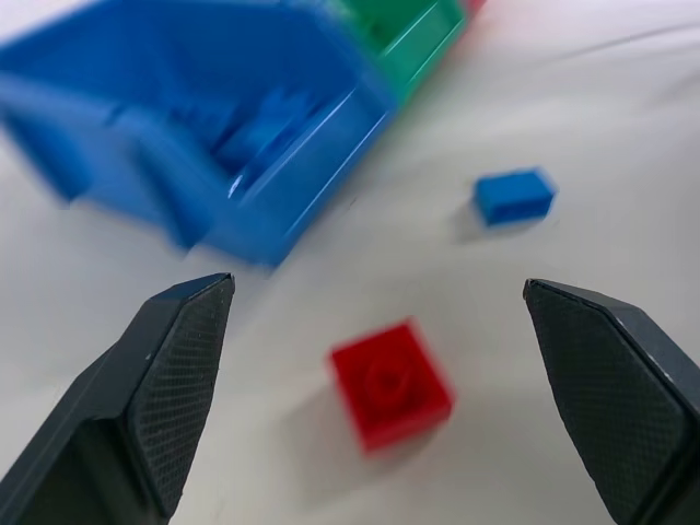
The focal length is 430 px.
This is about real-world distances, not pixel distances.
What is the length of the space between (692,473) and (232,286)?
9.0 cm

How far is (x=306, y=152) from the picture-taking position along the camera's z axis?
0.189 m

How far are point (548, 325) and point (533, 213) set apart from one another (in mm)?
126

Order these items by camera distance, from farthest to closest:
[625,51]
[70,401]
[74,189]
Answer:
[625,51]
[74,189]
[70,401]

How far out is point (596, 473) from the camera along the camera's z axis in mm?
74

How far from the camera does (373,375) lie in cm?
13.8

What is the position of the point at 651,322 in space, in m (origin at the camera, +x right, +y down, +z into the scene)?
(0.052, 0.010, 0.073)

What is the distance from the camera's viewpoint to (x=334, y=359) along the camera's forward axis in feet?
0.480

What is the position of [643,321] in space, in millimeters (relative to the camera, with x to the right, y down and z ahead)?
(50, 10, 73)

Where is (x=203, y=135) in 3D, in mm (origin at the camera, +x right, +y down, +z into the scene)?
(-84, -74, 247)

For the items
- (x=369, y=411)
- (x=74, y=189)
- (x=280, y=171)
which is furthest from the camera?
(x=74, y=189)

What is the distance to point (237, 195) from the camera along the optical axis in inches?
6.50

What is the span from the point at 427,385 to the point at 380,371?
1.5 cm

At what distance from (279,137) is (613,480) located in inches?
7.22

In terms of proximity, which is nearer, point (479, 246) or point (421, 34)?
point (479, 246)

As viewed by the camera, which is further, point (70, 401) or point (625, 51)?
point (625, 51)

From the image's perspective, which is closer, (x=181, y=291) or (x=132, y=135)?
(x=181, y=291)

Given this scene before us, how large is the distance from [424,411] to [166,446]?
0.085m

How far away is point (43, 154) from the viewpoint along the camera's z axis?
221 mm

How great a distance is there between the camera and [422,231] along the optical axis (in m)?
0.211

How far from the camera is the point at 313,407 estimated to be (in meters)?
0.157

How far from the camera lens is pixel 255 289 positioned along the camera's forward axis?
198 millimetres
